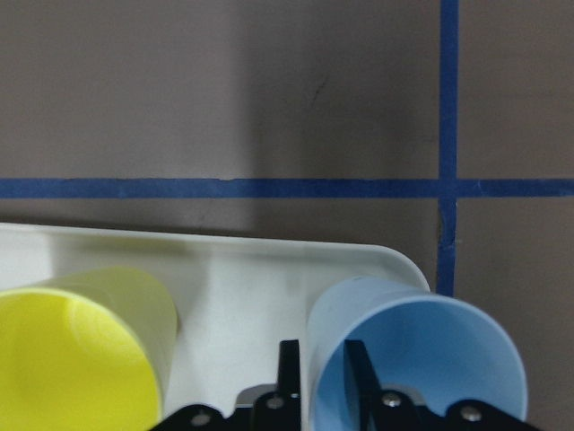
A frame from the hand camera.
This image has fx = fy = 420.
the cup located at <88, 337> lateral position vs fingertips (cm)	11.1 to the left
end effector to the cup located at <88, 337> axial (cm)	4.1
